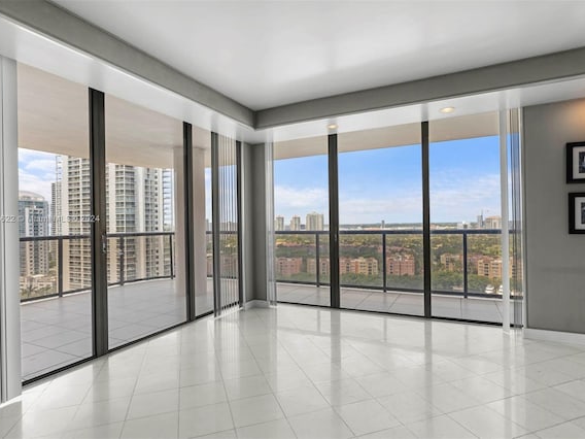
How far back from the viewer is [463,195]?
4.32 metres

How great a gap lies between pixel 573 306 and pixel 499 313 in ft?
3.40

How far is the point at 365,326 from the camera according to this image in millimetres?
4073

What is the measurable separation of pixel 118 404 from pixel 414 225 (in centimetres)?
376

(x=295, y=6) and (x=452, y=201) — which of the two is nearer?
(x=295, y=6)

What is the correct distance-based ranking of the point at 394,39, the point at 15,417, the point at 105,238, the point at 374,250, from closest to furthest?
the point at 15,417 → the point at 394,39 → the point at 105,238 → the point at 374,250

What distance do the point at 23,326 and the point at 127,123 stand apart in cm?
229

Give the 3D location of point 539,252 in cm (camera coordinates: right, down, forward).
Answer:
(258, 35, 357)

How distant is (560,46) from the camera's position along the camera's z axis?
282cm

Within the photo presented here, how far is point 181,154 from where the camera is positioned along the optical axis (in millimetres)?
4370

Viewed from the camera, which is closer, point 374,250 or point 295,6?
point 295,6

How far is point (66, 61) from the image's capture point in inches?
96.3

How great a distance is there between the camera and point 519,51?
289 cm

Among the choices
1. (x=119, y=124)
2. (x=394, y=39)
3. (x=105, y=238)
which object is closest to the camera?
(x=394, y=39)

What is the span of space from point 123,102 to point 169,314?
254cm

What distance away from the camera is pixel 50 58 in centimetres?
239

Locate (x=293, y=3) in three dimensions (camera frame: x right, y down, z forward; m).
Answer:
(0.00, -1.40, 2.24)

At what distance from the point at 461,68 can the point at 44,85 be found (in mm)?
3772

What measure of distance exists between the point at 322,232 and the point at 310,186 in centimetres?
74

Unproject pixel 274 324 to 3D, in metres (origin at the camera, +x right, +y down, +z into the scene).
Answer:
(-0.22, 1.29, 4.26)

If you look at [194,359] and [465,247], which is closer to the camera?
[194,359]

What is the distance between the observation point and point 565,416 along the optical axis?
2.13m

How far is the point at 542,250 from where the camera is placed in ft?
11.7
